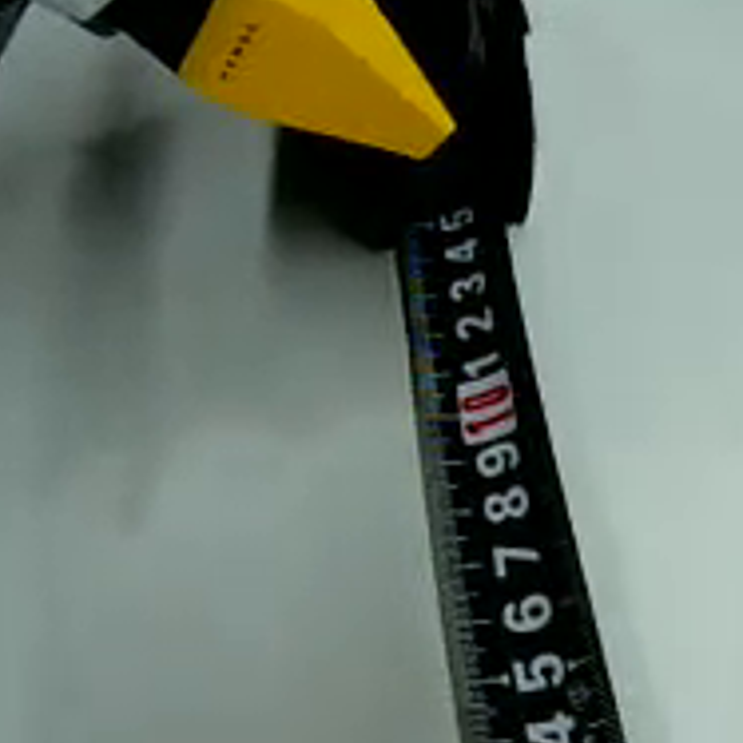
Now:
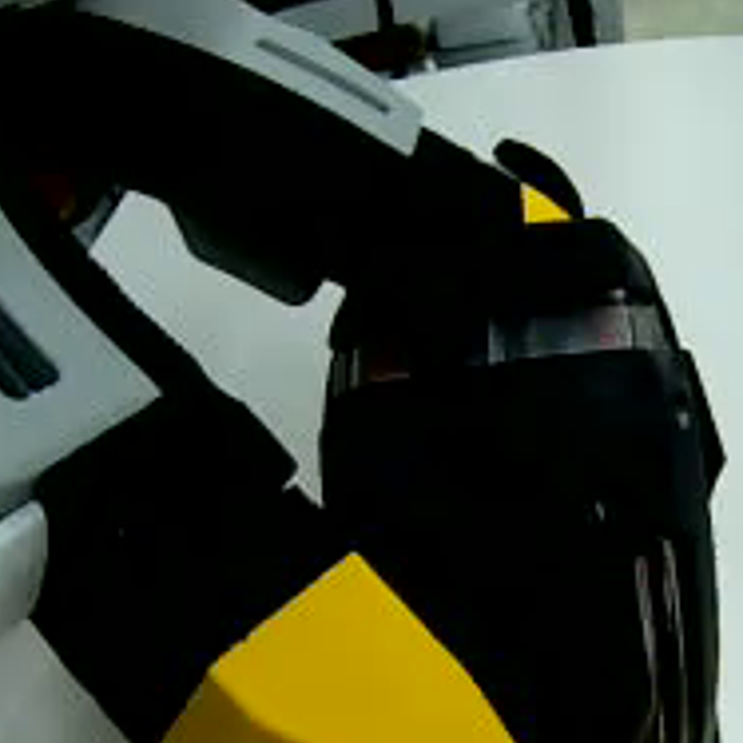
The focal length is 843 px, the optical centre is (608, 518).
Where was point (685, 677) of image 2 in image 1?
[498, 18]
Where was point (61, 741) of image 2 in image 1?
[53, 263]
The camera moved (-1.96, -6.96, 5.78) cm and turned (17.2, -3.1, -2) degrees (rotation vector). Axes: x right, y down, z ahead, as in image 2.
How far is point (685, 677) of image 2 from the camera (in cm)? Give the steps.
In image 1: (498, 18)
Lens distortion: too large to triangulate
Estimated depth: about 10.3 cm
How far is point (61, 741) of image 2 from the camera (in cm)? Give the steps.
In image 1: (53, 263)
Lens distortion: too large to triangulate
Estimated depth: about 16.6 cm
